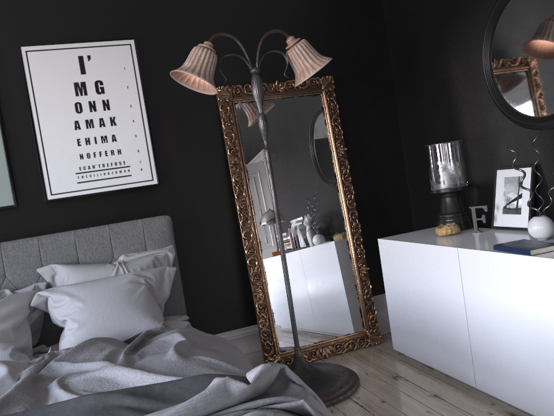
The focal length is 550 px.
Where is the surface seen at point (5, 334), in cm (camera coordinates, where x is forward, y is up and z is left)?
(310, -71, 153)

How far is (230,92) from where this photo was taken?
4192 millimetres

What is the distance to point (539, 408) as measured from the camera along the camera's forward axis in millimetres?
2788

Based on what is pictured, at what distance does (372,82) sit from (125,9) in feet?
6.72

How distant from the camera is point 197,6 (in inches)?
164

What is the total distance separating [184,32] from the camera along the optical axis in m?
4.13

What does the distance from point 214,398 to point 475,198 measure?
9.12ft

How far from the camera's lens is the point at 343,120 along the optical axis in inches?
180

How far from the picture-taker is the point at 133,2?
4.01m

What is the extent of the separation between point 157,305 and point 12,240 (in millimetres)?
1169

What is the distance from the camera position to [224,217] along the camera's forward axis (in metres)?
4.24

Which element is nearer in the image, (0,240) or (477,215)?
(0,240)

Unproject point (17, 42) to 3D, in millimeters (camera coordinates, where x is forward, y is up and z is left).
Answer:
(3760, 1131, 1775)

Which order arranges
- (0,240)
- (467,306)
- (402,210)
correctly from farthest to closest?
(402,210), (0,240), (467,306)

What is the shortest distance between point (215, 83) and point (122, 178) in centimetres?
102

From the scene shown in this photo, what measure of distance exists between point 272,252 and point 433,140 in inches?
60.4

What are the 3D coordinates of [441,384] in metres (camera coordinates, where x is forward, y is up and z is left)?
(3.48, -1.11, -1.04)

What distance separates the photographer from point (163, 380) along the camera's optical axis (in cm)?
223

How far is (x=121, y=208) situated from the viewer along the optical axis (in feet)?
13.1

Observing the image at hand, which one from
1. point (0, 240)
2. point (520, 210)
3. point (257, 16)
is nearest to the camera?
point (520, 210)

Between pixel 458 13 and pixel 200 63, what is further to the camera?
pixel 458 13

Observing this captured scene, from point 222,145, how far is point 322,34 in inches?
49.3

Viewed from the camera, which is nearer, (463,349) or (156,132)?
(463,349)
